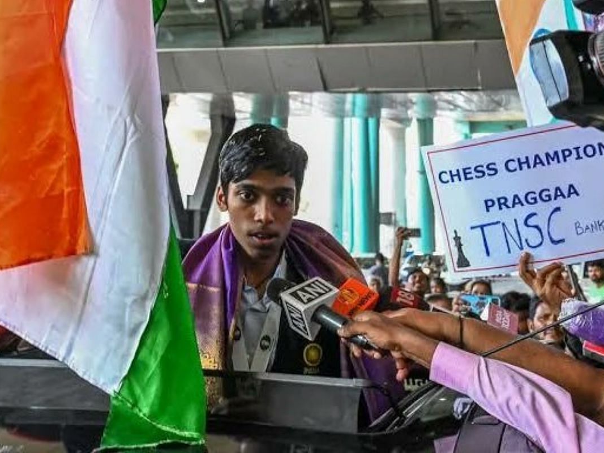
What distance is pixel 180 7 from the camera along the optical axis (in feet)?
29.0

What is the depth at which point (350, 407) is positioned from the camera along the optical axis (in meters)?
1.79

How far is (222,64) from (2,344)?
7005mm

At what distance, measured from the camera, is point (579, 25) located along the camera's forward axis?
2.53m

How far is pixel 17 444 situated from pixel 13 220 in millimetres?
483

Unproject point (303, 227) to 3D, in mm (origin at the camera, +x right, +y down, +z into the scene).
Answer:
(5, 2, 2496)

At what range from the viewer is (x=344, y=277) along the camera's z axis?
240 centimetres

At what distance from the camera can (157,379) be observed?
72.5 inches

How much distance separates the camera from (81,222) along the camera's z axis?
76.8 inches

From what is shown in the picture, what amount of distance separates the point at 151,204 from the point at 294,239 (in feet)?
1.86

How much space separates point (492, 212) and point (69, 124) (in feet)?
4.07

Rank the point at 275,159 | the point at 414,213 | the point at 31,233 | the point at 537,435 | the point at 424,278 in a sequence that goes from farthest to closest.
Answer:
the point at 414,213 > the point at 424,278 > the point at 275,159 > the point at 31,233 > the point at 537,435

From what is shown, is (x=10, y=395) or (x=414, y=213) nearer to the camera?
(x=10, y=395)

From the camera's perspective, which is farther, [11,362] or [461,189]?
[461,189]

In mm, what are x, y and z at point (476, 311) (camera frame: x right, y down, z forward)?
(974, 474, 4971)

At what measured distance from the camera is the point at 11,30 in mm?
2022

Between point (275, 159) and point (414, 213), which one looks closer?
point (275, 159)

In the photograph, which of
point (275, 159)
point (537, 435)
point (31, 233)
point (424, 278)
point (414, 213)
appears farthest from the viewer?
point (414, 213)

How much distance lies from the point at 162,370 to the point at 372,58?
287 inches

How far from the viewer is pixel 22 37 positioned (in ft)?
6.64

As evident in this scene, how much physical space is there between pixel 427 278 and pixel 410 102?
3469mm

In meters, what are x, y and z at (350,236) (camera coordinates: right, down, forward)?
(0.91, 0.18, 16.62)

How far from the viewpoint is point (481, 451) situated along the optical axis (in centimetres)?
146
